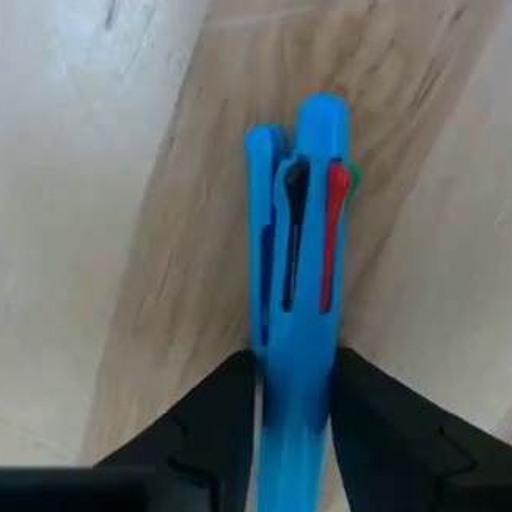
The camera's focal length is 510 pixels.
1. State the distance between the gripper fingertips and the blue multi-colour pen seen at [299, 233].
3.7 cm.
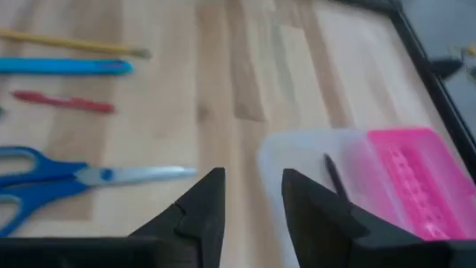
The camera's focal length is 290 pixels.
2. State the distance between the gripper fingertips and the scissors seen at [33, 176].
19.7 cm.
